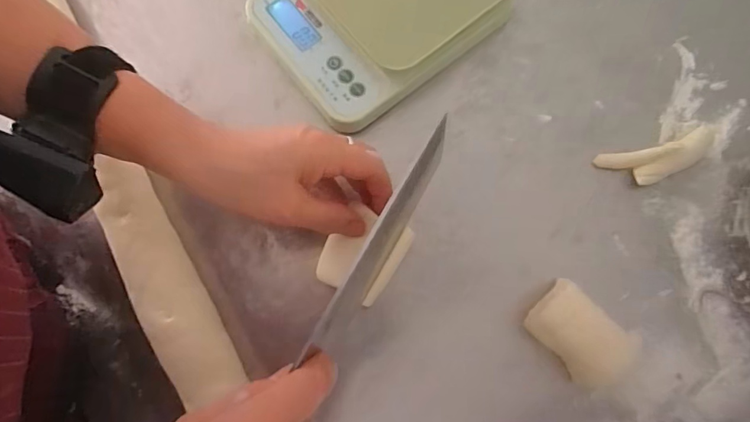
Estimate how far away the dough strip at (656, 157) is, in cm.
37.6
